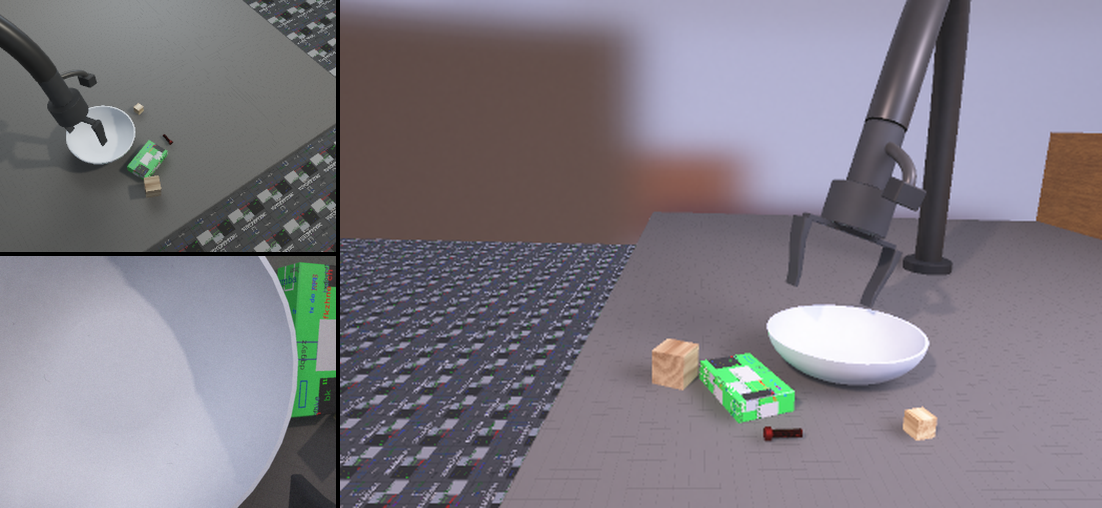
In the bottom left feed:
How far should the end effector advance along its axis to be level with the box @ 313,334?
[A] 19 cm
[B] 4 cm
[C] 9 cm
C

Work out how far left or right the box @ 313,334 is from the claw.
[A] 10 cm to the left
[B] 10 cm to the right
B

